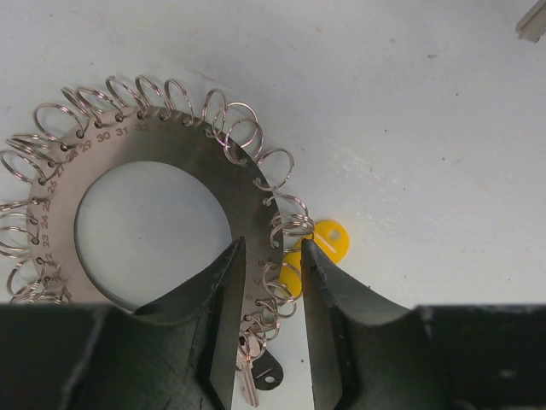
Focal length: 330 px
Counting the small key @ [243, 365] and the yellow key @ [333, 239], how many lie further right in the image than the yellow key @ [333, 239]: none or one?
none
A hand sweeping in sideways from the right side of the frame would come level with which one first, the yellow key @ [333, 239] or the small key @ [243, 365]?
the yellow key
